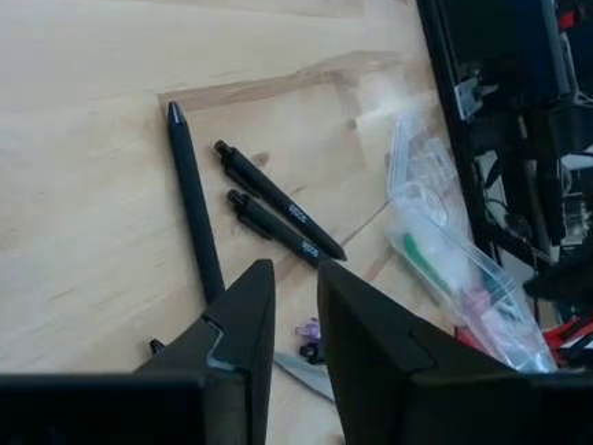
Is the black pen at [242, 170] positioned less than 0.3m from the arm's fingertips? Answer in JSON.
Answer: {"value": true}
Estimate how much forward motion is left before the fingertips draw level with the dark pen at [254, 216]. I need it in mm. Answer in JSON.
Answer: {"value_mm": 135}
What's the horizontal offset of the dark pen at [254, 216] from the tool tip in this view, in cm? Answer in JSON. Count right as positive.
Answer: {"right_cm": -1.2}
